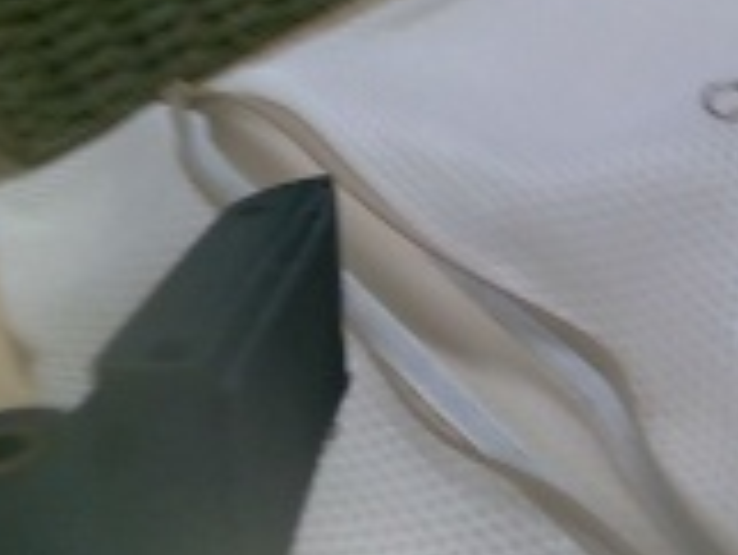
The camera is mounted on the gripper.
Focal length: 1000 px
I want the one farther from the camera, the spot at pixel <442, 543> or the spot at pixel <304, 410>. spot at pixel <442, 543>
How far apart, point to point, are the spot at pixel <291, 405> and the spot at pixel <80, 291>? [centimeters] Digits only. 21.6
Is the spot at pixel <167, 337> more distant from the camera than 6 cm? yes
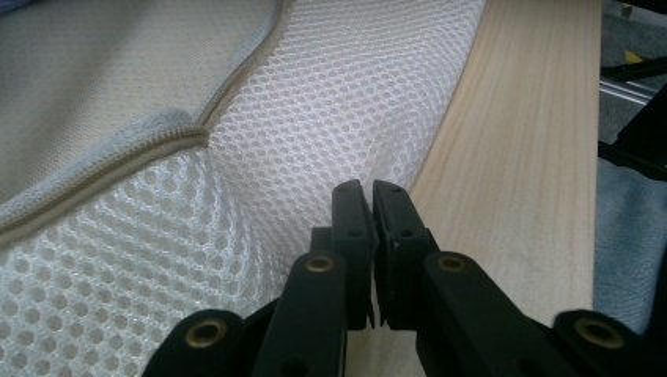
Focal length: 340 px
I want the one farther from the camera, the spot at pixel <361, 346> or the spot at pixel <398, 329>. spot at pixel <361, 346>
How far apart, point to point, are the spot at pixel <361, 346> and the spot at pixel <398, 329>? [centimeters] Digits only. 3.0
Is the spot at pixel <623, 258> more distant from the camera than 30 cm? no
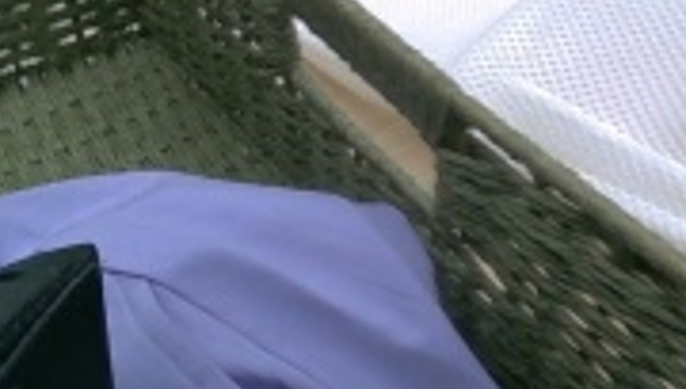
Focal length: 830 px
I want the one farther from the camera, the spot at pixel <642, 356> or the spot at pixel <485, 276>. spot at pixel <485, 276>
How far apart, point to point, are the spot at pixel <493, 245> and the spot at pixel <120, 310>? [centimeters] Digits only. 9.8
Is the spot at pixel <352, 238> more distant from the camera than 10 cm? yes
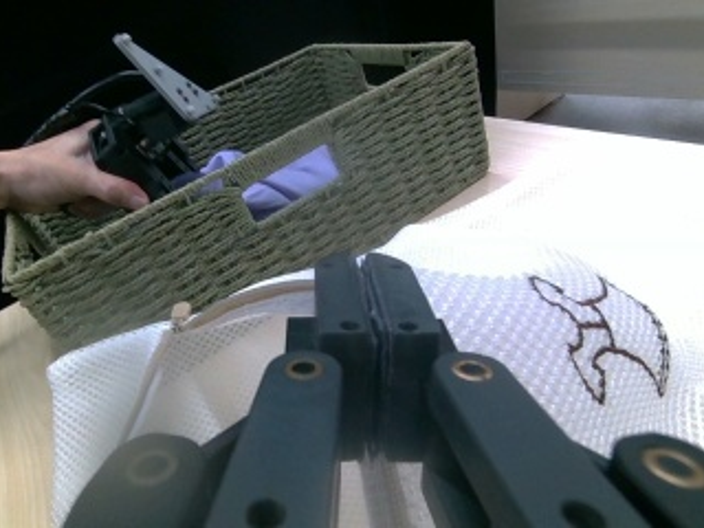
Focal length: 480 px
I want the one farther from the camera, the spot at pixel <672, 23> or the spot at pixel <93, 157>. spot at pixel <672, 23>
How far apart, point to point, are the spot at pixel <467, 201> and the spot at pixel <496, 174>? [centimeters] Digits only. 4.4
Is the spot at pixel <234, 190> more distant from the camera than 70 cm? no
